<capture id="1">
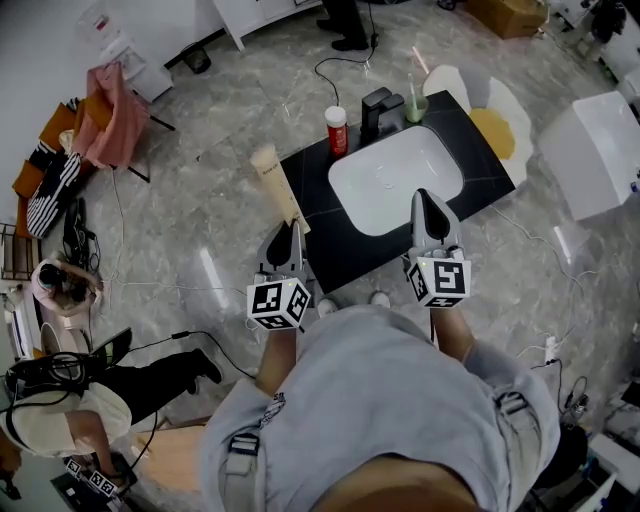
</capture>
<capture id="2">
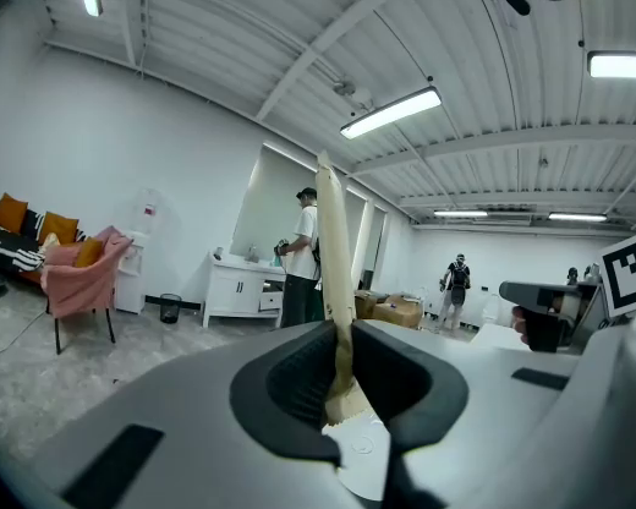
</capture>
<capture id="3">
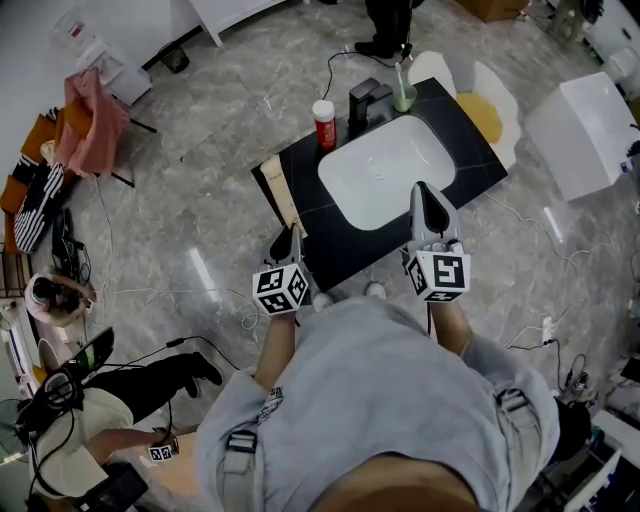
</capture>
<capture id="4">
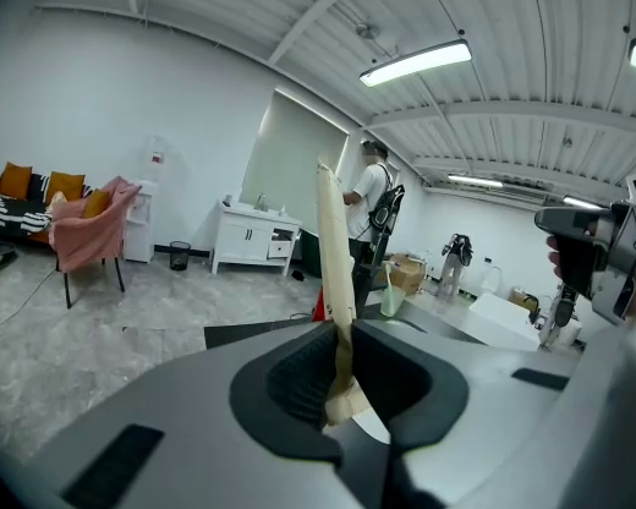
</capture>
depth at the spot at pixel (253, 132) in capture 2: 2.30 m
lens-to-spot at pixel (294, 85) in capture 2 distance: 1.58 m
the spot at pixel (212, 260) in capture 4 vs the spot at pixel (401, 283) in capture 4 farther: The spot at pixel (401, 283) in capture 4
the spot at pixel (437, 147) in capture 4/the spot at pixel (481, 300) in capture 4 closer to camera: The spot at pixel (481, 300) in capture 4
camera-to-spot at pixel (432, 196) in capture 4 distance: 4.59 m
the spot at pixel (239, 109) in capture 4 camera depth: 1.86 m
